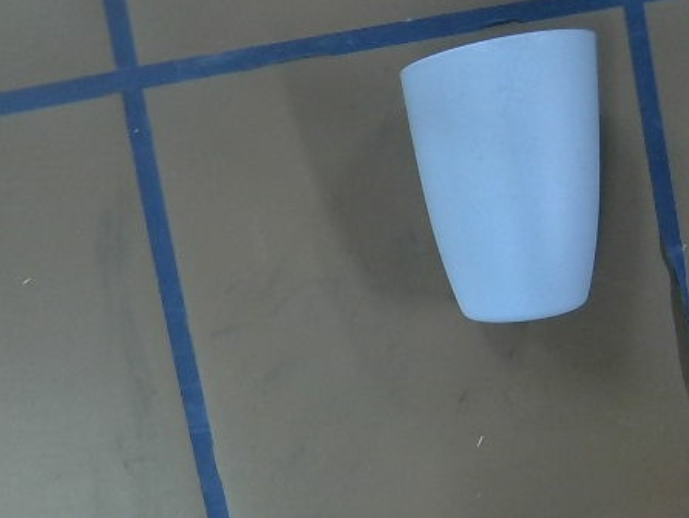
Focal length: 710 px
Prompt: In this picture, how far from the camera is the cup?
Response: 27.3cm.

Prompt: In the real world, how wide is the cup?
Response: 7.2cm.

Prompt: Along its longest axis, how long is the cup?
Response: 10.8cm.

